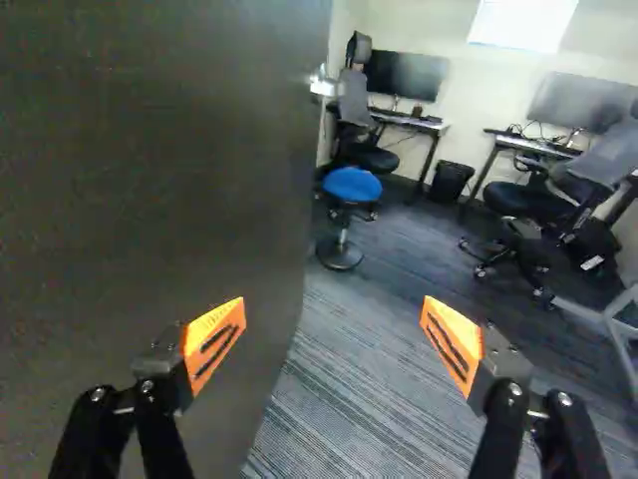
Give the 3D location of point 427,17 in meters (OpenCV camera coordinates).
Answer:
(0.933, -2.164, 2.172)

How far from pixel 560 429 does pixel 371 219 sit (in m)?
2.105

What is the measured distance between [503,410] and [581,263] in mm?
2676

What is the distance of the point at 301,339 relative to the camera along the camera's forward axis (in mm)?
1116

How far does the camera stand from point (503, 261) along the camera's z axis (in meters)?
1.832

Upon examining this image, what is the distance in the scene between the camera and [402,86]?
2.422m

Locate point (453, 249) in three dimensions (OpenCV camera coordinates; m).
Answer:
(1.012, 0.006, 1.914)

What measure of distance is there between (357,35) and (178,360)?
2.224m

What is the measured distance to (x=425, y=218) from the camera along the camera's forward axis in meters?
2.308

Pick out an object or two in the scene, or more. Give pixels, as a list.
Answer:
- door (159, 200)

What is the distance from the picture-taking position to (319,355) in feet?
3.499

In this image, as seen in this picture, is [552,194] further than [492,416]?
Yes

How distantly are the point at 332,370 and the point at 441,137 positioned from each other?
8.495 feet

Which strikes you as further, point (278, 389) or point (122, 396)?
point (278, 389)

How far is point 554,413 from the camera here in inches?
3.72

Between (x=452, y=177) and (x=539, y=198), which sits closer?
(x=539, y=198)

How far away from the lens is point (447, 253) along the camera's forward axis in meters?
1.858

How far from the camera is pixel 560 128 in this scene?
2.005 metres
